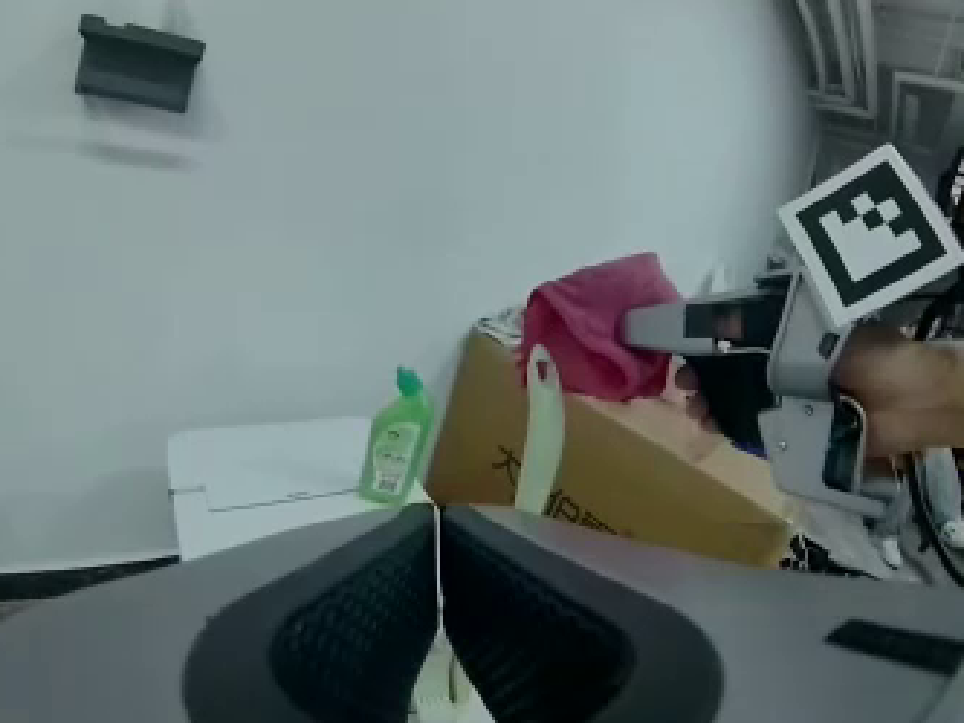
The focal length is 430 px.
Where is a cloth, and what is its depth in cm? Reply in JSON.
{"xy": [603, 319], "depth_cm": 27.6}
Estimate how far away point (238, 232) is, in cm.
66.7
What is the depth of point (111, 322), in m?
0.587
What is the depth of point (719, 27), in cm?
129.9
